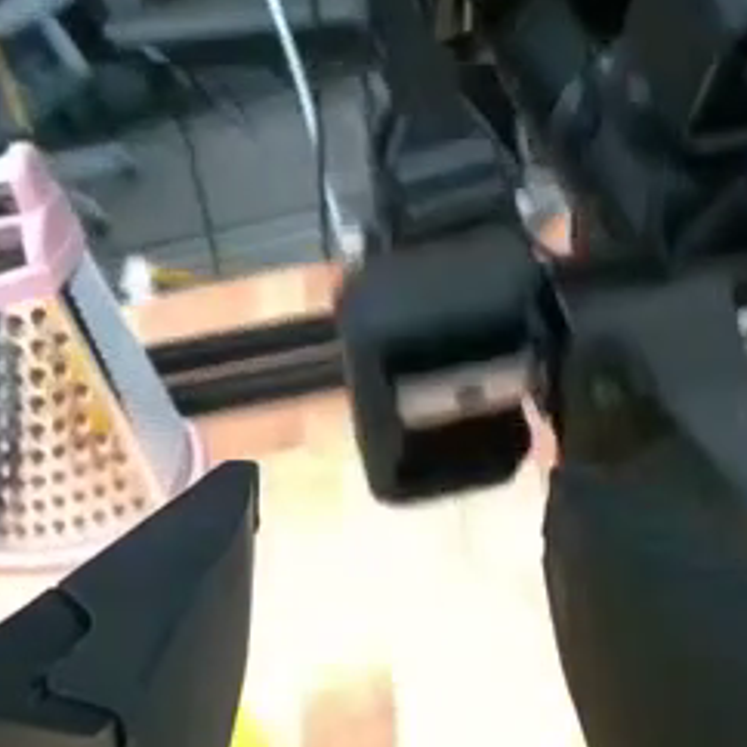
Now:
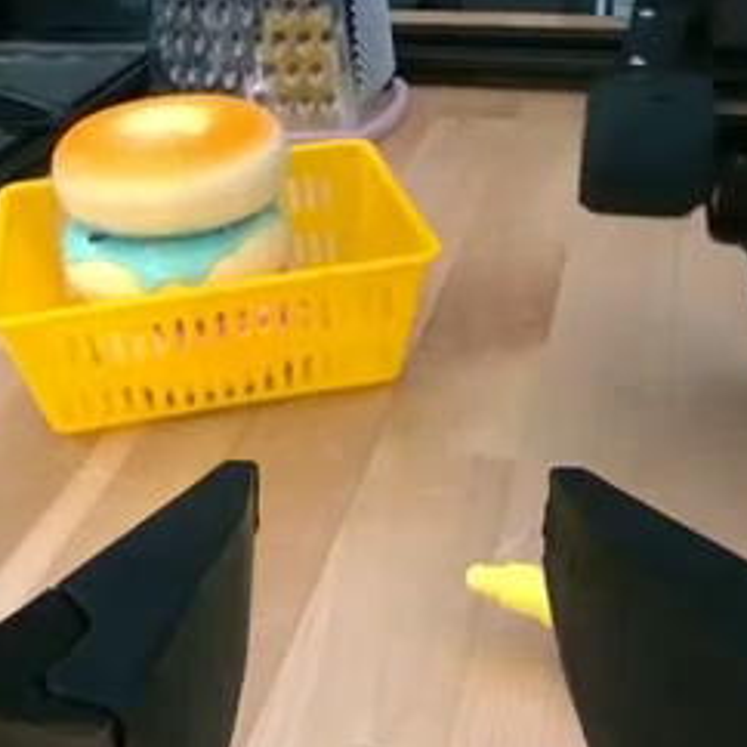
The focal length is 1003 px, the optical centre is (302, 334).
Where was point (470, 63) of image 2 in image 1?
[246, 386]
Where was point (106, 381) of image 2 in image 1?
out of view
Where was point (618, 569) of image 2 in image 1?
on the gripper
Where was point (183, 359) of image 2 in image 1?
out of view
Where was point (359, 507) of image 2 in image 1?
out of view
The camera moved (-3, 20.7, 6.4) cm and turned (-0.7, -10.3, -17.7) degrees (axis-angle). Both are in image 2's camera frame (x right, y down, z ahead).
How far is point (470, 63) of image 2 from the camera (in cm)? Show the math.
In image 1: (246, 386)
Lens distortion: small
Corrected for the turn = (246, 386) rotated by (0.7, 10.3, 17.7) degrees = (413, 382)
Parallax in y = 382 - 63 = 319 px
Pixels from centre = 382 - 334 = 48 px
Depth = (focal length * move down - pixels from centre * move ahead) / parallax = (1003 * 20.7 - 48 * 6.4) / 319 = (20762.1 - 307.2) / 319 = 20454.9 / 319 = 64.1 cm
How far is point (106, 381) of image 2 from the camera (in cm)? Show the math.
In image 1: out of view, so can't triangulate
Depth ≈ 33.6 cm
